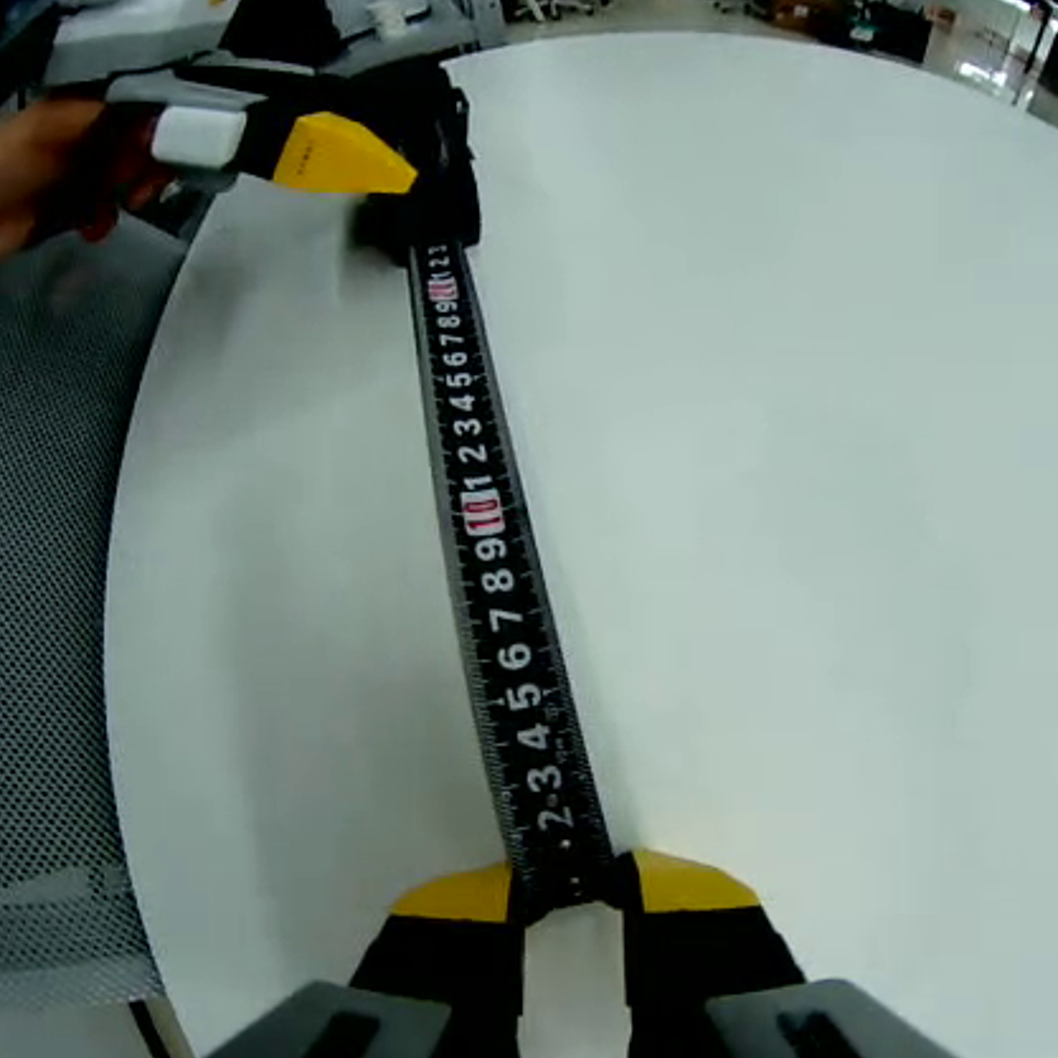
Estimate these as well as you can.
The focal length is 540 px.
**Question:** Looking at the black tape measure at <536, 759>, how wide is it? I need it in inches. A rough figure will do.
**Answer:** Around 1 in across.

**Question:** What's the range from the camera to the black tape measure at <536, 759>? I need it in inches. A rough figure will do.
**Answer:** Estimated at 5 in.

